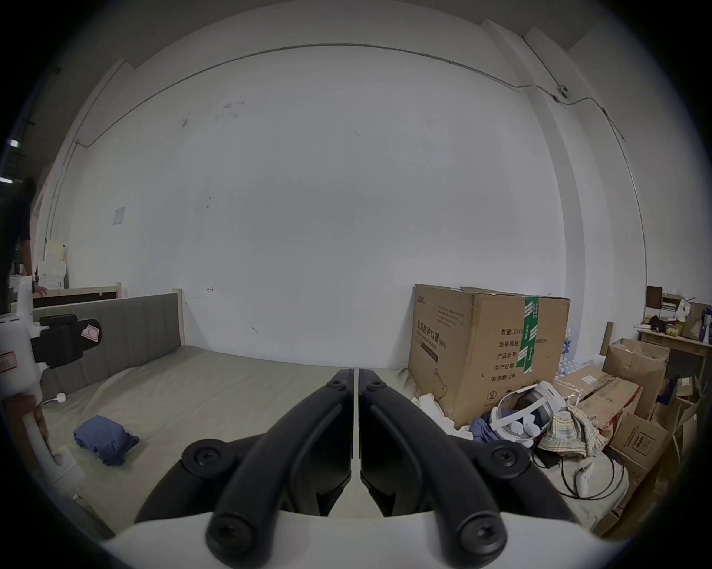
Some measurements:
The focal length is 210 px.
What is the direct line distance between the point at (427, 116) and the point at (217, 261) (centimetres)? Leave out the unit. 173.2
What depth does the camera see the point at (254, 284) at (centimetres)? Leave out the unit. 115.1
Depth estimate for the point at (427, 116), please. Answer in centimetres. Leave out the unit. 113.4
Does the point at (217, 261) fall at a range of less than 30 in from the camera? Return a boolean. False
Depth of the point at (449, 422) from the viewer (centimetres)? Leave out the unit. 56.0
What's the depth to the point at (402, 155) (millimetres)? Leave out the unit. 1145
